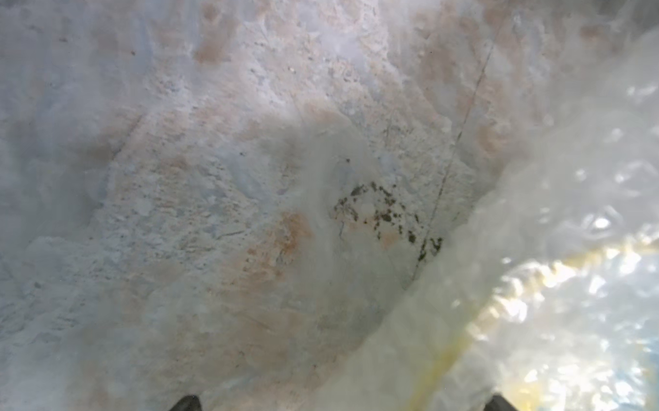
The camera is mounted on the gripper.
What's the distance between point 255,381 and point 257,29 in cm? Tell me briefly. Approximately 10.9 cm.
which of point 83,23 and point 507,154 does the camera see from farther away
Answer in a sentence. Point 507,154 is the farther one.
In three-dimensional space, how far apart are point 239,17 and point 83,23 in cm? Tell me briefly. Roughly 4.4 cm.
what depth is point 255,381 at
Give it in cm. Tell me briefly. Close to 11.1 cm.
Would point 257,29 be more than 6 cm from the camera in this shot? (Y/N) Y.
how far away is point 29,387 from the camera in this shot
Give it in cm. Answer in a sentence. That's 10.2 cm.
